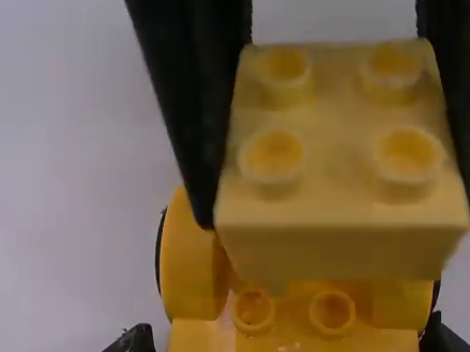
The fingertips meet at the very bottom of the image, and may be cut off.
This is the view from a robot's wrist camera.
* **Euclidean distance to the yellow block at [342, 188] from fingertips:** 2.1 inches.
